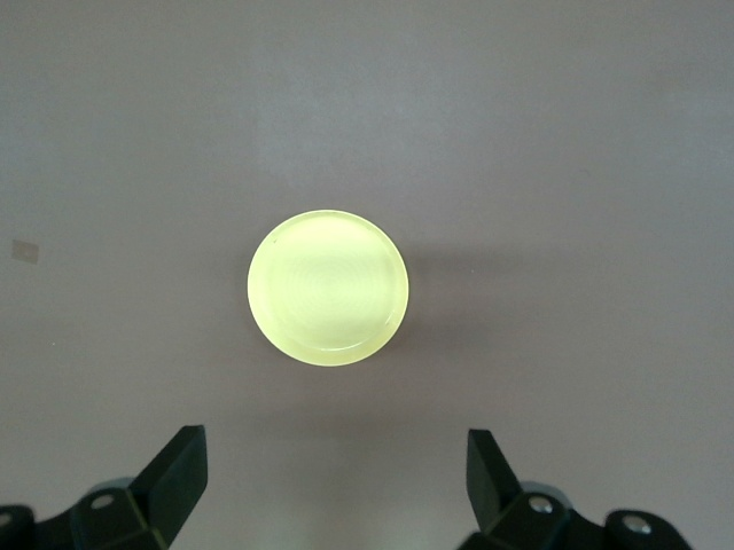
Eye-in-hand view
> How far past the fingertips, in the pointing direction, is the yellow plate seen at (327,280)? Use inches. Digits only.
14.3
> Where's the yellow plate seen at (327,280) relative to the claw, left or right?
left
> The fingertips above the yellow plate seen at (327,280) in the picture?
no
